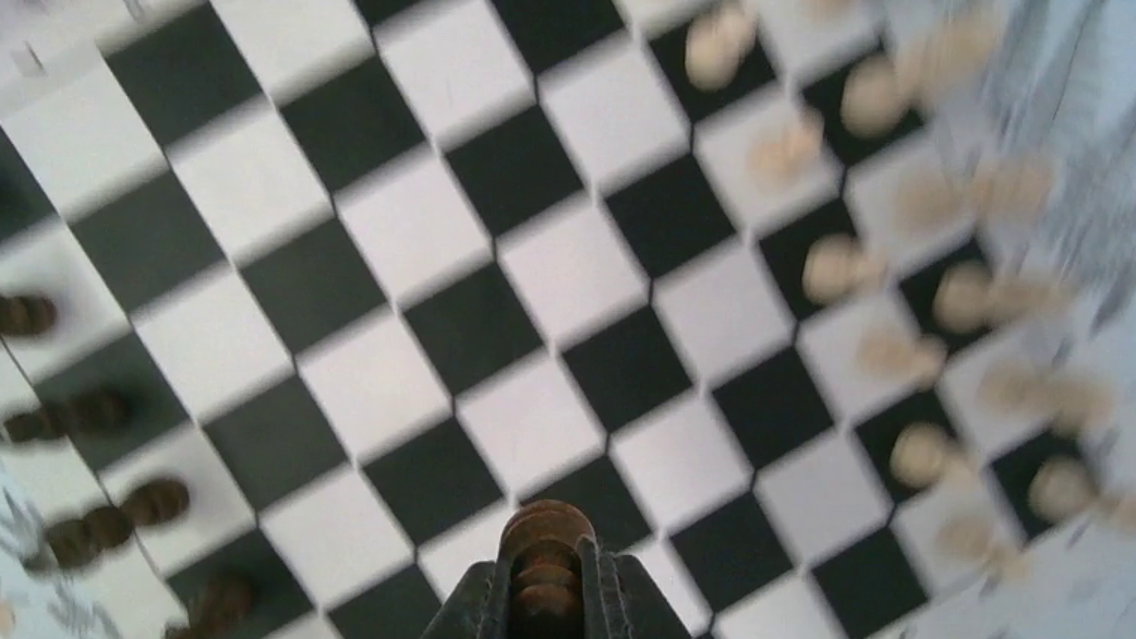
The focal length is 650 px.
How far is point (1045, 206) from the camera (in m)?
0.220
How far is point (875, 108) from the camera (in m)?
0.210
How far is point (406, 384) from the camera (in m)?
0.209
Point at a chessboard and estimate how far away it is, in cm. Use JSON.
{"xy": [411, 246], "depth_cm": 20.5}
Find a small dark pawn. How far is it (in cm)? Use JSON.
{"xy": [93, 413], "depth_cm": 19.0}
